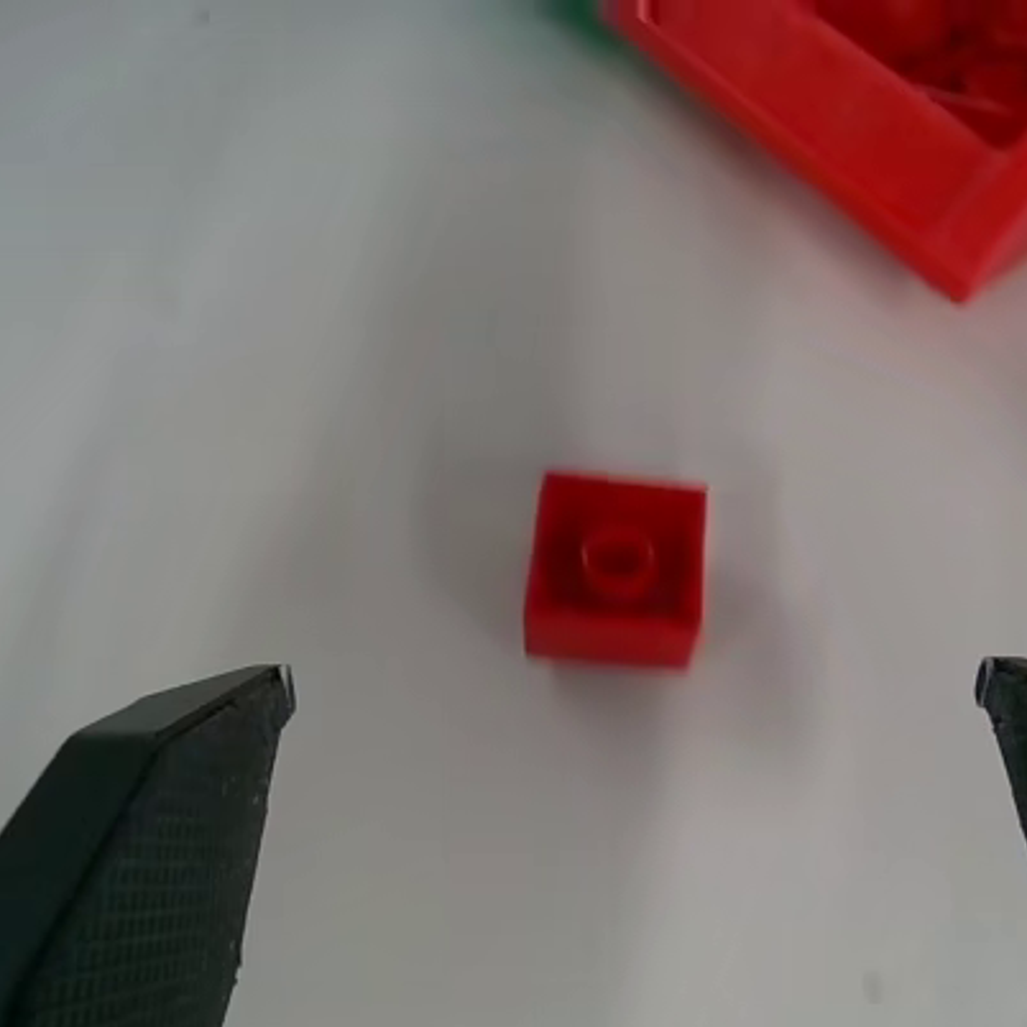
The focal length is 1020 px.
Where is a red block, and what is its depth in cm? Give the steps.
Pixel: (616, 568)
Endpoints: (607, 662), (627, 482)
Size in pixels = √((627 − 607)² + (662 − 482)²) = 181 px
Real size ≈ 3.5 cm
Distance from the camera = focal length × real size ÷ size in pixels = 1020 × 3.5 ÷ 181 = 19.7 cm
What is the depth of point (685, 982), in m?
0.175
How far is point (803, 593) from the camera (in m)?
0.208
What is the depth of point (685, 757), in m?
0.193
